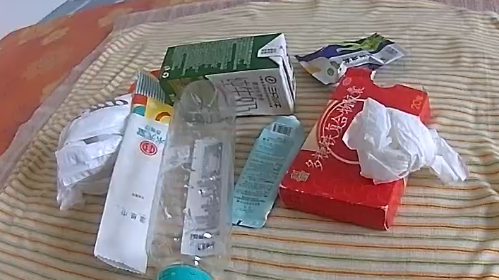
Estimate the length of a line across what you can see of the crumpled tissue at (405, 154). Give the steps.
Real size: about 4.2 cm
Opposite edges: (396, 179), (419, 118)
Size in pixels = sqrt((419 - 396)^2 + (179 - 118)^2) = 65 px
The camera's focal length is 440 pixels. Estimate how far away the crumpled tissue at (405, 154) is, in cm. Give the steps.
Distance = focal length * real size / size in pixels = 440 * 4.2 / 65 = 28.4 cm
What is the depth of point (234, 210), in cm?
30.6
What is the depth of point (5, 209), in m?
0.342
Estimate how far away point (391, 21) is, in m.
0.490
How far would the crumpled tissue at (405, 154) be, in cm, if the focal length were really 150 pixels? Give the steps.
Distance = focal length * real size / size in pixels = 150 * 4.2 / 65 = 9.7 cm
